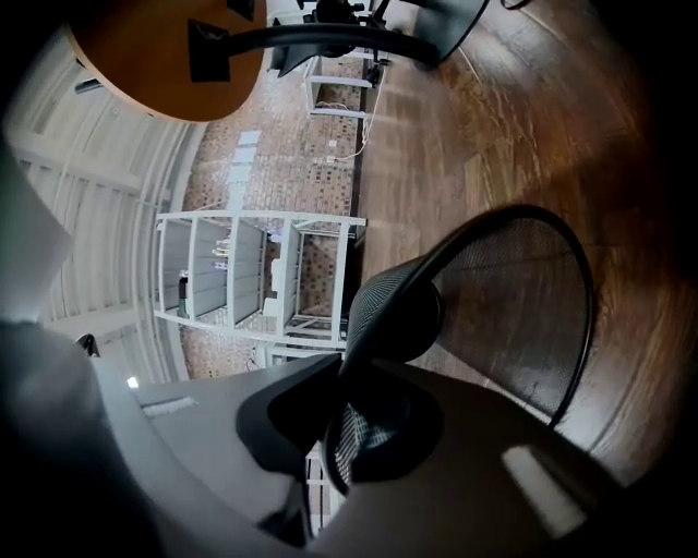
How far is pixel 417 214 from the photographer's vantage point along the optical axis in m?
0.422

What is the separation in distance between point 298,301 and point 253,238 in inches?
30.49

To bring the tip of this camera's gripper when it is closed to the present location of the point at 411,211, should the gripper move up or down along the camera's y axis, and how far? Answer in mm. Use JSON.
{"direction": "up", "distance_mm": 249}

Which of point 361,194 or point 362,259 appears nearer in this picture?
point 362,259

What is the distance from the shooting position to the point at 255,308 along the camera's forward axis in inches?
62.21

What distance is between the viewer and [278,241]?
1284 millimetres

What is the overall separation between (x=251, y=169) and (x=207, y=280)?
131.5cm

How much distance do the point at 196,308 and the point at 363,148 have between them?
89.61 inches

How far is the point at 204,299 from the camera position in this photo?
121.9cm

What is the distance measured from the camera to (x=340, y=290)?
3.737 ft

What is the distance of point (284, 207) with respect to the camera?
1.609 meters

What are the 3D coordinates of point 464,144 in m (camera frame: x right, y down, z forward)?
(0.218, -0.252, 0.221)

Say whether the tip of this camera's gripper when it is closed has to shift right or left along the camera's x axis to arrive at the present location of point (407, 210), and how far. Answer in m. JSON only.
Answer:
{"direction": "right", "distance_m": 0.194}

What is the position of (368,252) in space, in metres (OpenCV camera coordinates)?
(0.123, -0.159, 1.032)

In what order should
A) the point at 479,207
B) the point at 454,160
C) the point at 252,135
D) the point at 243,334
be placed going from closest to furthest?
the point at 479,207, the point at 454,160, the point at 243,334, the point at 252,135

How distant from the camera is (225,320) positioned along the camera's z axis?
164.6 centimetres

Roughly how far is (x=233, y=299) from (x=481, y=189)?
1432 millimetres

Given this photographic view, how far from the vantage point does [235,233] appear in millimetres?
1024

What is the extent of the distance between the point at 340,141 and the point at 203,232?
1732 millimetres

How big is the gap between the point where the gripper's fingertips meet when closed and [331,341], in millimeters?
1132

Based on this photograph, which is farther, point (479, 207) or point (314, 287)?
point (314, 287)

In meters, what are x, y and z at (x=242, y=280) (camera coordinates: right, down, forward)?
(-0.908, 0.029, 1.266)

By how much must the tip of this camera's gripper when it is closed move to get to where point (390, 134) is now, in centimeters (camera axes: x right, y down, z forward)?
(21.6, -76.0, 54.1)

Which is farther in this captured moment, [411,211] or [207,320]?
[207,320]

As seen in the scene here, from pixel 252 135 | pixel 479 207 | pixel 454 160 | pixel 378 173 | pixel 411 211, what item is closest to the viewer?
pixel 479 207

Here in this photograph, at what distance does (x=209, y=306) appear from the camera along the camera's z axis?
1.303m

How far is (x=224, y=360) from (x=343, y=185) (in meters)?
2.547
